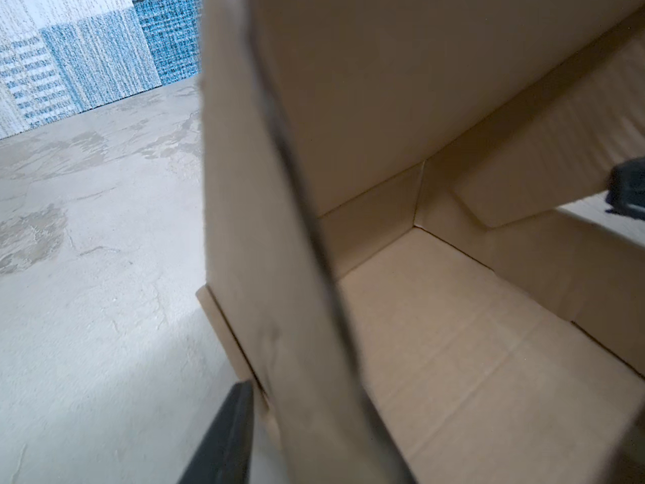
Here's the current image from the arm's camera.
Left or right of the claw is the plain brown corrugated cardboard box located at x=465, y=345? Right.
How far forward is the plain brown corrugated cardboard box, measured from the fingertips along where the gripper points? Around 5.7 centimeters.
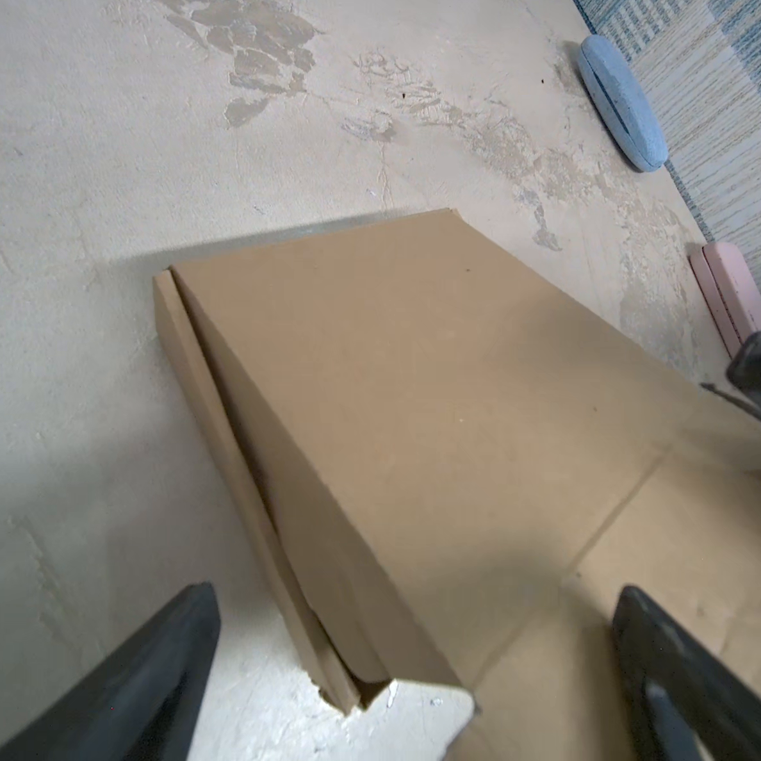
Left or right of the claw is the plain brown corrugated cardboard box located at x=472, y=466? Right.
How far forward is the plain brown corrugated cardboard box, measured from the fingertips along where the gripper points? Around 3.4 centimeters.
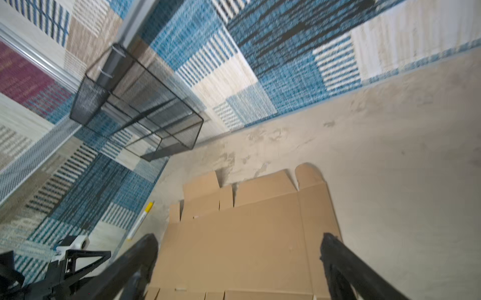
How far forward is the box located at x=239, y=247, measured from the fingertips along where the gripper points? Around 15.0 centimeters.
